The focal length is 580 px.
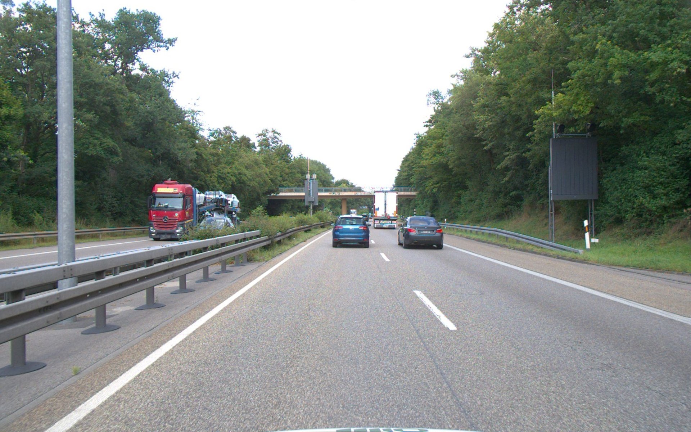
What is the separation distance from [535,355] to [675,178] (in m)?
18.0

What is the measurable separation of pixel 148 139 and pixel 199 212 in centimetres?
1508

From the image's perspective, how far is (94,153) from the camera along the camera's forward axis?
39.2 m

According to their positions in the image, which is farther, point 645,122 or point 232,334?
point 645,122

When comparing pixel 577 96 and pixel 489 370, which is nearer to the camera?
pixel 489 370

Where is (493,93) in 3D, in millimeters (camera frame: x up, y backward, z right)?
(7102, -36428, 8907)

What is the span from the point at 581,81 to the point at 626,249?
717cm

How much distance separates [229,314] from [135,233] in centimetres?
4246

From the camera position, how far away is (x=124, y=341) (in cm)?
739

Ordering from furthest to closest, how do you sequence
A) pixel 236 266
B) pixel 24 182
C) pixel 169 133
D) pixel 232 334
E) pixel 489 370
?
pixel 169 133 → pixel 24 182 → pixel 236 266 → pixel 232 334 → pixel 489 370

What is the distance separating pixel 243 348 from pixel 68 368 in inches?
73.3

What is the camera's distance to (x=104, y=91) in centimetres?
3878

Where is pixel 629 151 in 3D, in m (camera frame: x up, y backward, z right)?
(2.35, -23.50, 11.28)

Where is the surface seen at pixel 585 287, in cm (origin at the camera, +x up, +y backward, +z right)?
(-161, -1309, 528)

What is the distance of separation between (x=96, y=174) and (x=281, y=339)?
134ft

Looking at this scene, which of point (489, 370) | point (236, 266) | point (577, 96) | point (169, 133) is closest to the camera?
point (489, 370)

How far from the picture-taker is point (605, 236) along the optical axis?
2515 cm

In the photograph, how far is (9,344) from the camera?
5092 millimetres

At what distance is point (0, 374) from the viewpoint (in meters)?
6.16

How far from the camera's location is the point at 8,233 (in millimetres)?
30745

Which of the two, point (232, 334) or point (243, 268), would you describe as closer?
point (232, 334)

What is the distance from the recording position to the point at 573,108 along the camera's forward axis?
937 inches

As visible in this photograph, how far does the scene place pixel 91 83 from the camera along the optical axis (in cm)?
3835
